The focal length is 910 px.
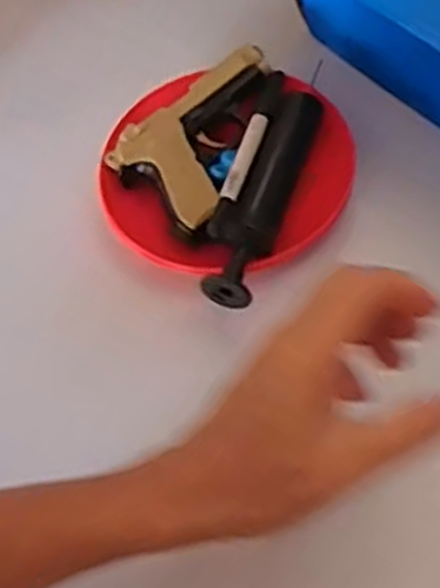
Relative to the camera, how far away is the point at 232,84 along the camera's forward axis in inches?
21.35

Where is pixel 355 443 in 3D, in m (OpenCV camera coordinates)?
(0.051, 0.055, 0.346)

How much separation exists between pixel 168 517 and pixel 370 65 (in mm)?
339

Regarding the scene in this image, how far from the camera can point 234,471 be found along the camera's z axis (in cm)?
34.6

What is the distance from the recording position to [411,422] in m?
0.349

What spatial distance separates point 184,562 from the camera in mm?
449

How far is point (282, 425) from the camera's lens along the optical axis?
345 mm

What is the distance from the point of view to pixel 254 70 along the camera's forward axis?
1.802 ft

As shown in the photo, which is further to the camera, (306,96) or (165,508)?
(306,96)

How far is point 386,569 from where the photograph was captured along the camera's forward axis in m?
0.460

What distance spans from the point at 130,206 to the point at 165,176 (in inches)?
1.18

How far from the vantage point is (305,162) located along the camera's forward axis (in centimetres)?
51.8

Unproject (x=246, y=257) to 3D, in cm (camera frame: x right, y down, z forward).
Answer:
(1.4, -2.0, 48.9)

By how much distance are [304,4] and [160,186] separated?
0.169 metres

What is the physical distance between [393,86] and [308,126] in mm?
79

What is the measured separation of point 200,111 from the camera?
1.757ft

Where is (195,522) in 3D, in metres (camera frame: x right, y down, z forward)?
(-0.009, 0.085, 0.353)

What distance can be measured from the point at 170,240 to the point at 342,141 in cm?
11.7
